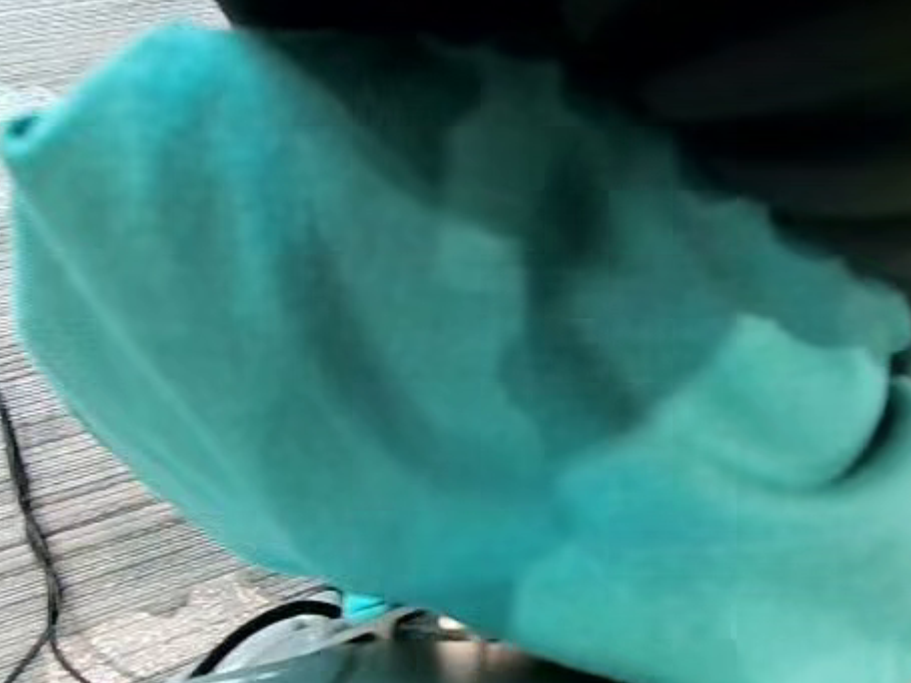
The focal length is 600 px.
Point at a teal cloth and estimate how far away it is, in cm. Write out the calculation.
Position in the image: (411, 315)
Edges: (428, 605), (605, 108)
Size in the image = √((605 - 428)² + (605 - 108)²) = 528 px
Actual size ≈ 7.1 cm
Distance from the camera = focal length × actual size / size in the image = 600 × 7.1 / 528 = 8.1 cm
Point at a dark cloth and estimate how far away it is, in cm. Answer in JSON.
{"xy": [877, 51], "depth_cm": 6.0}
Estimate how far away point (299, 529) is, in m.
0.086
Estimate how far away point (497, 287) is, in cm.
7.6
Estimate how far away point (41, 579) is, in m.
0.551
